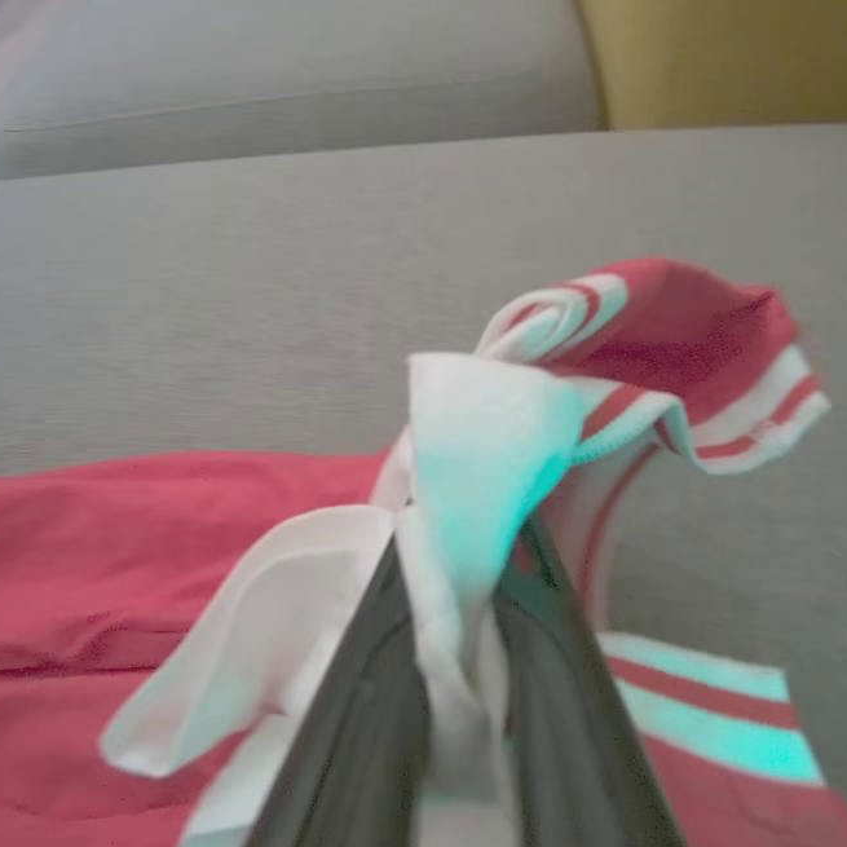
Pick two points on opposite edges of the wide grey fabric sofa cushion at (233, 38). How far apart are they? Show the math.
Real span ≈ 50.2 cm
Edges: (38, 55), (574, 11)
Span in the image = √((574 − 38)² + (55 − 11)²) = 538 px
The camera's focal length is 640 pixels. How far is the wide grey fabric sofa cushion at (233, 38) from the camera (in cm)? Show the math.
Distance = focal length × real span / span in the image = 640 × 50.2 / 538 = 59.7 cm
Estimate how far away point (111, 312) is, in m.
0.302
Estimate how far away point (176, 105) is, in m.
0.533
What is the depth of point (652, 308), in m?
0.122
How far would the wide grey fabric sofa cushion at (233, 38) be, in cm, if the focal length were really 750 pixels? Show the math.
Distance = focal length × real span / span in the image = 750 × 50.2 / 538 = 70.0 cm
